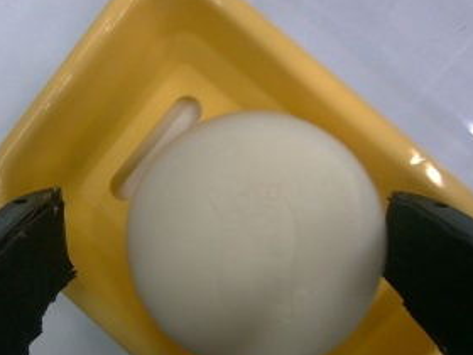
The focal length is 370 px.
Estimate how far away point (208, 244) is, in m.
0.09
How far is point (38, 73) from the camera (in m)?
0.14
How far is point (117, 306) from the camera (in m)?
0.11
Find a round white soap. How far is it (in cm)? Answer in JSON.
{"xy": [254, 239], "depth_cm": 8.4}
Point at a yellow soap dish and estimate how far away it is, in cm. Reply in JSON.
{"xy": [59, 136], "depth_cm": 11.3}
